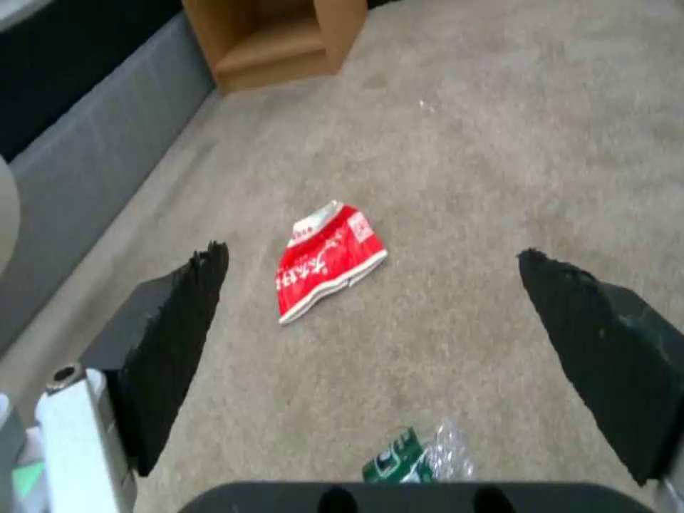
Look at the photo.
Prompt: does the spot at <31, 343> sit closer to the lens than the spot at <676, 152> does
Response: Nope

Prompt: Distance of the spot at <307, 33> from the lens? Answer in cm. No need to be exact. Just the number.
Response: 93

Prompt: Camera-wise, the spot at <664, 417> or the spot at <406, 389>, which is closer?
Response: spot at <664, 417>

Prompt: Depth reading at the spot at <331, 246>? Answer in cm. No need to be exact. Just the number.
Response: 52

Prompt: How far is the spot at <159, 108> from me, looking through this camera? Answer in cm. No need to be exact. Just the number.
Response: 95

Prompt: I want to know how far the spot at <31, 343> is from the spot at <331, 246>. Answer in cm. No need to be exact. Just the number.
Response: 61

